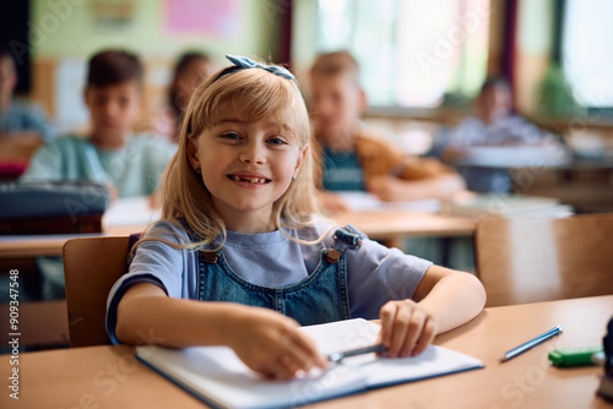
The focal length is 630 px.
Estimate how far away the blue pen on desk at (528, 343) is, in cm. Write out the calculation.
Edge pixels: (500, 360), (563, 327)
Physical size ≈ 9.8 cm
Apparent size = √((563 - 500)² + (360 - 327)²) = 71 px
Distance from the camera = focal length × physical size / apparent size = 630 × 9.8 / 71 = 87.0 cm
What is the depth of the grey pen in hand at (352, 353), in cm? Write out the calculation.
Edge pixels: (327, 359), (385, 347)
Physical size ≈ 7.3 cm
Apparent size = √((385 - 327)² + (359 - 347)²) = 59 px
Distance from the camera = focal length × physical size / apparent size = 630 × 7.3 / 59 = 77.9 cm
